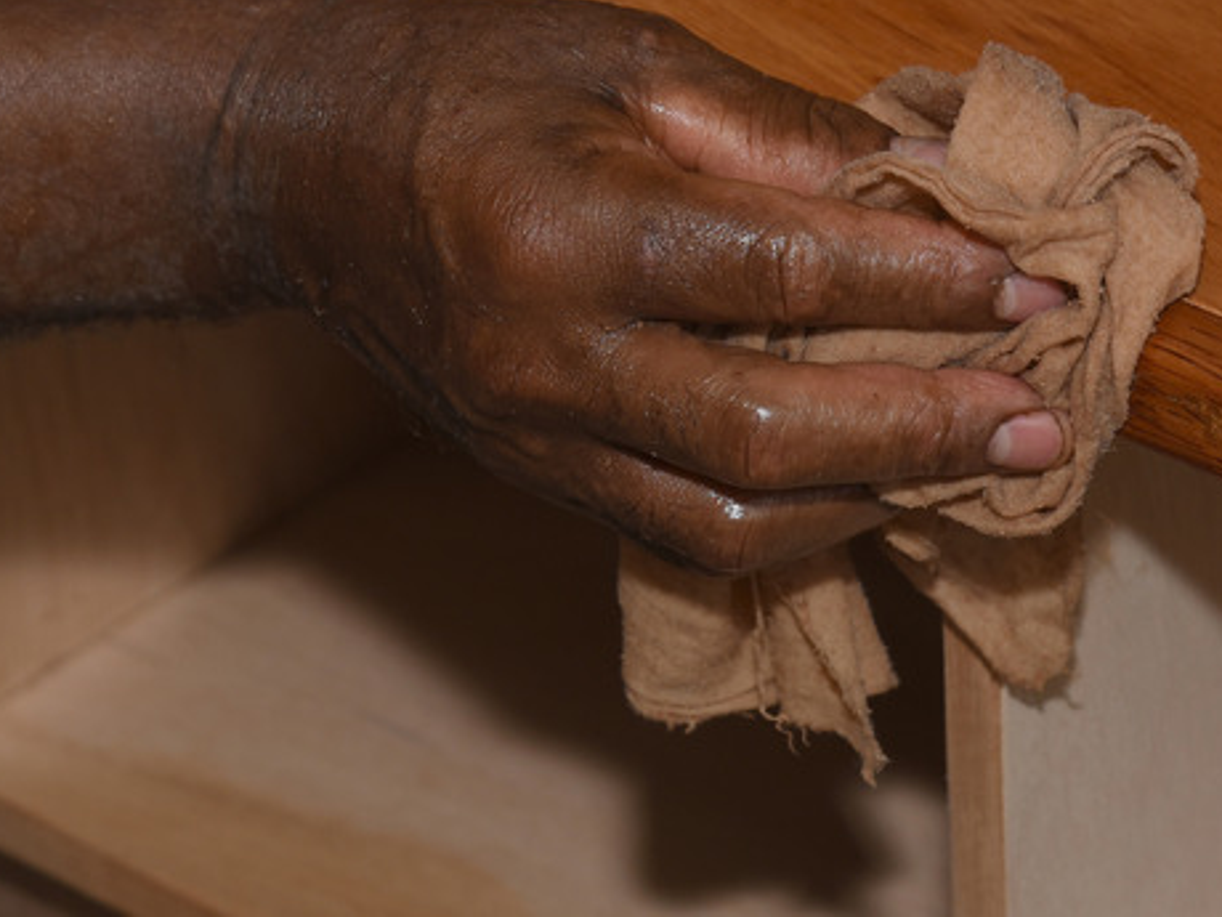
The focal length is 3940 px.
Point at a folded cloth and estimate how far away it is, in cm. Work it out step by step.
Location: (976, 524)
Edge pixels: (779, 721), (1125, 110)
Apparent span = sqrt((1125 - 779)**2 + (721 - 110)**2) = 702 px
True span ~ 14.5 cm
Depth = focal length * true span / apparent span = 3940 * 14.5 / 702 = 81.4 cm
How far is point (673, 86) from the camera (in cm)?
83.3
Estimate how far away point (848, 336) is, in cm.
81.6
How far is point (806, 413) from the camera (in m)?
0.794
